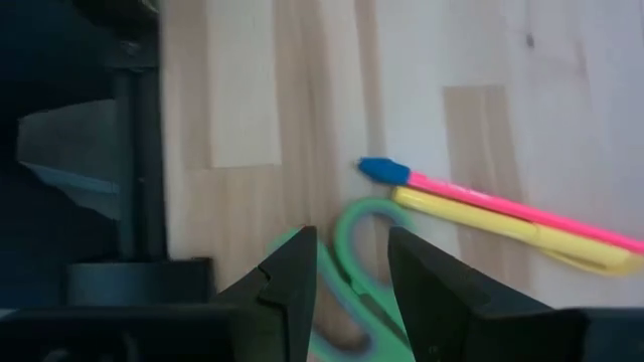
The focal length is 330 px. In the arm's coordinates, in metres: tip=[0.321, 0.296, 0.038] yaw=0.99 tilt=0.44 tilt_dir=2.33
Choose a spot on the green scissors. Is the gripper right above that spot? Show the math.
Green scissors: pixel (346, 263)
Going straight down, the gripper lands at: (333, 227)
Error right in the picture ≈ 0.007 m
Error up in the picture ≈ -0.017 m
Picture right, in the arm's axes = (cos(yaw), sin(yaw)) = (cos(0.99), sin(0.99)) = (0.549, 0.836)
Picture up, in the arm's axes = (-sin(yaw), cos(yaw)) = (-0.836, 0.549)
Move = error right × picture right + error up × picture up = 0.007 × (0.549, 0.836) + (-0.017) × (-0.836, 0.549) = (0.018, -0.003) m
New position = tip + move = (0.321, 0.296) + (0.018, -0.003) = (0.339, 0.293) m
Length of the move = √(0.018² + (-0.003)²) = 0.018 m
Lined up (within 0.02 m)? 0.018 < 0.02, so yes
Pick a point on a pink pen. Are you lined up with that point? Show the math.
Pink pen: pixel (504, 209)
Going straight down, the gripper lands at: (333, 227)
Error right in the picture ≈ 0.091 m
Error up in the picture ≈ 0.009 m
Picture right, in the arm's axes = (cos(yaw), sin(yaw)) = (cos(0.99), sin(0.99)) = (0.549, 0.836)
Picture up, in the arm's axes = (-sin(yaw), cos(yaw)) = (-0.836, 0.549)
Move = error right × picture right + error up × picture up = 0.091 × (0.549, 0.836) + 0.009 × (-0.836, 0.549) = (0.042, 0.081) m
New position = tip + move = (0.321, 0.296) + (0.042, 0.081) = (0.363, 0.377) m
Length of the move = √(0.042² + 0.081²) = 0.091 m
Lined up (within 0.02 m)? 0.091 ≥ 0.02, so no
